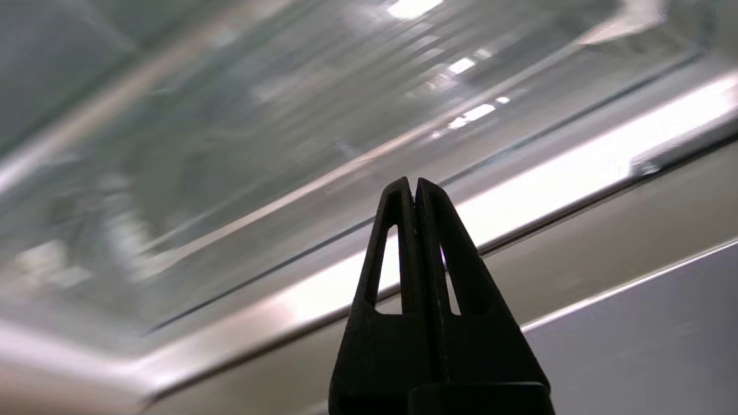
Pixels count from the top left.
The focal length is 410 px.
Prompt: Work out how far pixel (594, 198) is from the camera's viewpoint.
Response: 27.7 cm.

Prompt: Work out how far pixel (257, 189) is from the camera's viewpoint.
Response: 28.0 cm.

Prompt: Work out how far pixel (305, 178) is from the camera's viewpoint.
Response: 27.2 cm.

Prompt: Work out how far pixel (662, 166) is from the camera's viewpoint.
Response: 26.4 cm.

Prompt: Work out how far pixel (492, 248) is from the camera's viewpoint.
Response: 30.0 cm.

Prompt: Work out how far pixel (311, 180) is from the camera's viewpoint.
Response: 27.2 cm.

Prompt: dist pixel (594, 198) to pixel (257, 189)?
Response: 23.1 cm.

